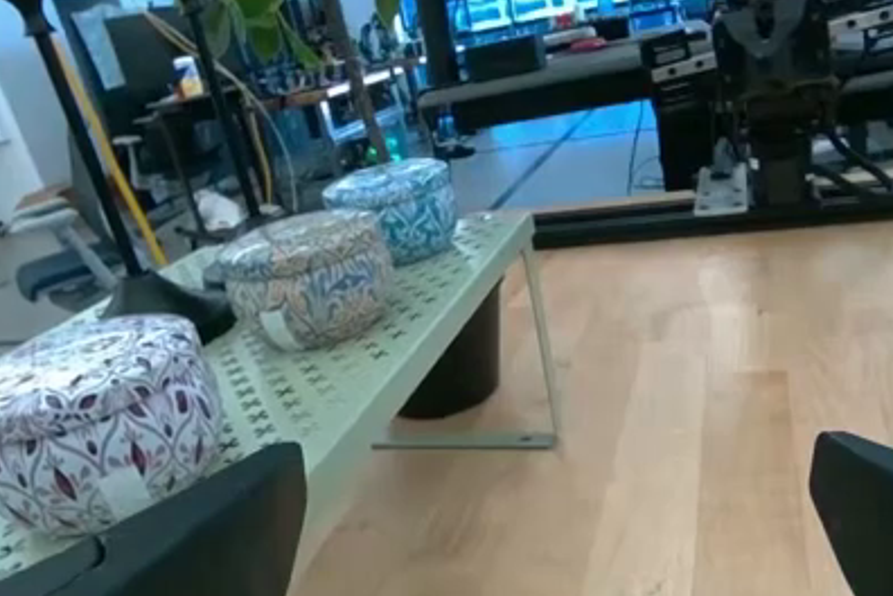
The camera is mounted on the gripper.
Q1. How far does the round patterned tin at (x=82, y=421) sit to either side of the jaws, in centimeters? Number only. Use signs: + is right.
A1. -10.1

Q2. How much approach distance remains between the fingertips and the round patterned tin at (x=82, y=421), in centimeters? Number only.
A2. 5.0

